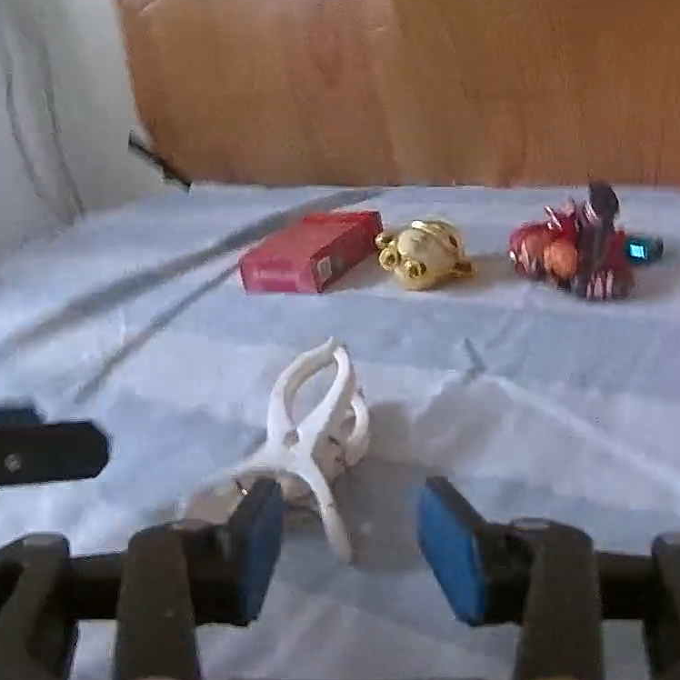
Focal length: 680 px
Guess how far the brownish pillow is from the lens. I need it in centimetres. The camera can't see the brownish pillow from here.
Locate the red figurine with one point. column 578, row 248
